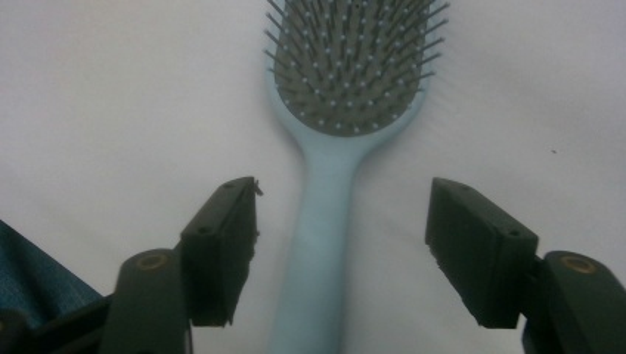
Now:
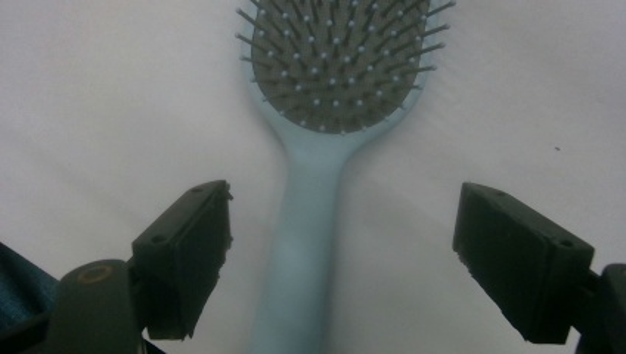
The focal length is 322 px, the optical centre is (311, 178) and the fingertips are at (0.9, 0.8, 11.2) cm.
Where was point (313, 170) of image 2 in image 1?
[328, 171]
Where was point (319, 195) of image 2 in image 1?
[334, 194]
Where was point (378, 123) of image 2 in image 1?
[387, 126]
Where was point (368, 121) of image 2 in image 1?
[378, 124]
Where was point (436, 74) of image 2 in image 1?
[437, 85]
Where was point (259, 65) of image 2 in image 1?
[280, 75]
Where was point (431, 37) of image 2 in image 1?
[430, 50]
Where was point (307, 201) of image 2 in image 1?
[324, 199]
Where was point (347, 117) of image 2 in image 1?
[359, 120]
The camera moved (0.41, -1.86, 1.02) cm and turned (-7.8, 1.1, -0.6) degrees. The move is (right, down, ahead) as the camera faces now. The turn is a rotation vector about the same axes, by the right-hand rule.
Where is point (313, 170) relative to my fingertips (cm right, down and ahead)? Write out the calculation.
Match in image 1: (328, 171)
Lens distortion: small
With the camera's turn undone = (328, 171) rotated by (7.8, -1.1, 0.6) degrees = (322, 127)
Parallax in y = 127 - 170 = -43 px
Pixels from centre = 127 - 178 = -51 px
Depth = (focal length * move down - pixels from centre * move ahead) / parallax = (322 * (-1.86) - (-51) * 1.02) / (-43) = (-598.92 - (-52.02)) / (-43) = -546.9 / (-43) = 12.7 cm
Right of the camera = (x - centre x) * depth / focal length = (313 - 311) * 12.7 / 322 = 0.1 cm
Down from the camera = (y - centre y) * depth / focal length = (170 - 178) * 12.7 / 322 = -0.3 cm
From the fingertips = (right, down, depth) - fingertips = (0.1, -0.3, 12.7) - (0.9, 0.8, 11.2) = (-0.8, -1.1, 1.5) cm
Between the fingers? no
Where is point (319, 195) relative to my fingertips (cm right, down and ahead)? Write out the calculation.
Match in image 1: (334, 194)
Lens distortion: small
With the camera's turn undone = (334, 194) rotated by (7.8, -1.1, 0.6) degrees = (328, 150)
Parallax in y = 150 - 195 = -45 px
Pixels from centre = 150 - 178 = -28 px
Depth = (focal length * move down - pixels from centre * move ahead) / parallax = (322 * (-1.86) - (-28) * 1.02) / (-45) = (-598.92 - (-28.56)) / (-45) = -570.36 / (-45) = 12.7 cm
Right of the camera = (x - centre x) * depth / focal length = (319 - 311) * 12.7 / 322 = 0.3 cm
Down from the camera = (y - centre y) * depth / focal length = (195 - 178) * 12.7 / 322 = 0.7 cm
From the fingertips = (right, down, depth) - fingertips = (0.3, 0.7, 12.7) - (0.9, 0.8, 11.2) = (-0.6, -0.1, 1.5) cm
Between the fingers? maybe
